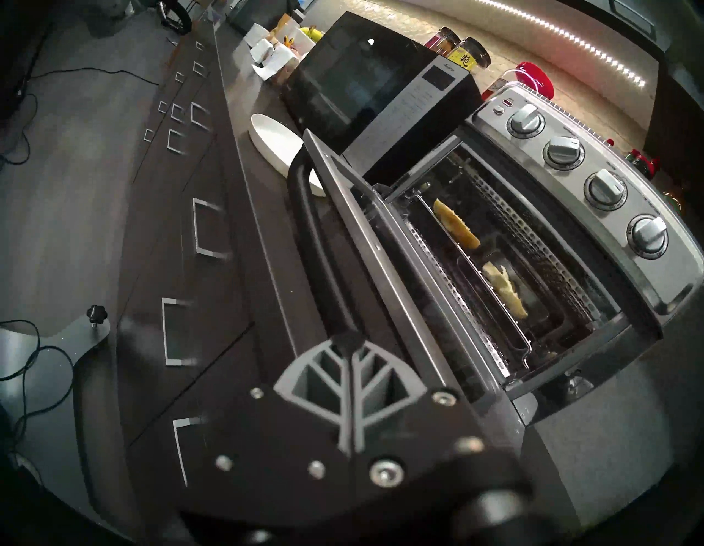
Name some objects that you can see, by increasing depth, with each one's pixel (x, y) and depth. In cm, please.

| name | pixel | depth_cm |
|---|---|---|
| silver toaster oven | [522, 263] | 32.0 |
| bread slice | [500, 280] | 33.2 |
| bread slice | [453, 223] | 37.4 |
| white oval dish | [277, 144] | 45.4 |
| black microwave | [380, 98] | 47.5 |
| glass jar | [528, 74] | 55.5 |
| glass jar | [469, 54] | 59.2 |
| glass jar | [445, 40] | 64.4 |

